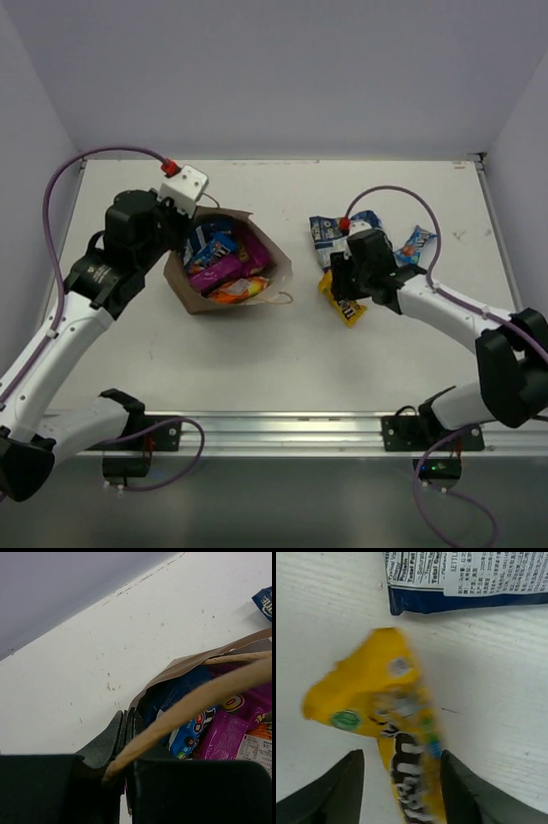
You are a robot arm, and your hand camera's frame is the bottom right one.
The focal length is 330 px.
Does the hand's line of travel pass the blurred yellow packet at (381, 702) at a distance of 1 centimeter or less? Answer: No
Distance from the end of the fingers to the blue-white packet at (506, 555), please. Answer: 9.6 centimeters
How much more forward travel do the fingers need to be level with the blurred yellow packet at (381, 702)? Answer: 0.9 centimeters
